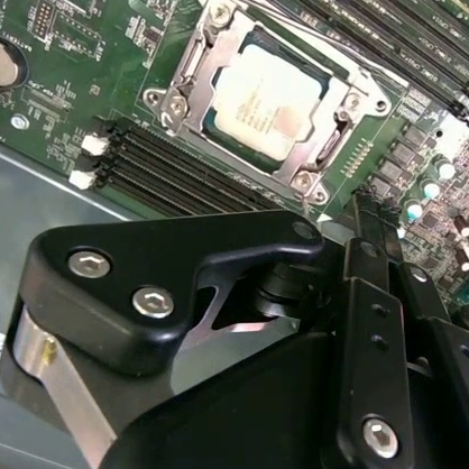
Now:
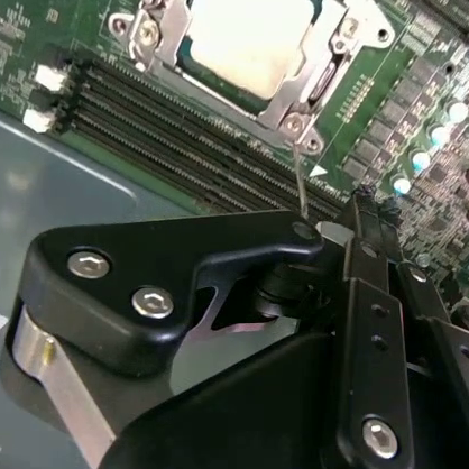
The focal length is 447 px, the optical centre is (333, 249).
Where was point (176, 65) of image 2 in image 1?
[202, 132]
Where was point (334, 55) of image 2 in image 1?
[339, 123]
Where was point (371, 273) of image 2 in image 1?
on the gripper
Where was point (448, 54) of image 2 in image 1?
[437, 121]
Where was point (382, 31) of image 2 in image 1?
[380, 103]
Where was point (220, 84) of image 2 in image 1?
[239, 147]
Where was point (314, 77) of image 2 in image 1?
[322, 142]
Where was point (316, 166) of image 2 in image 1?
[322, 214]
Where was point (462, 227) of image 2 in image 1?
[452, 265]
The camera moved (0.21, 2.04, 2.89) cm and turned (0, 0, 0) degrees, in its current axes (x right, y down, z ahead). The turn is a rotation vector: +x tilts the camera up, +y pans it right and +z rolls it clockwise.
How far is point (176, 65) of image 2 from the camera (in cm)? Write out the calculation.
In image 1: (202, 132)
Lens distortion: small
Corrected for the turn = (202, 132) rotated by (0, 0, 0) degrees = (202, 132)
Shift in y = 132 - 65 = 67 px
Pixels from centre = 132 - 249 = -117 px
Depth = (focal length * move down - pixels from centre * move ahead) / shift = (447 * 2.04 - (-117) * 2.89) / 67 = (911.88 - (-338.13)) / 67 = 1250.01 / 67 = 18.7 cm
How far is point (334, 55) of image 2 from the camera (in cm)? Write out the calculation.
In image 1: (339, 123)
Lens distortion: small
Corrected for the turn = (339, 123) rotated by (0, 0, 0) degrees = (339, 123)
Shift in y = 123 - 55 = 68 px
Pixels from centre = 123 - 249 = -126 px
Depth = (focal length * move down - pixels from centre * move ahead) / shift = (447 * 2.04 - (-126) * 2.89) / 68 = (911.88 - (-364.14)) / 68 = 1276.02 / 68 = 18.8 cm
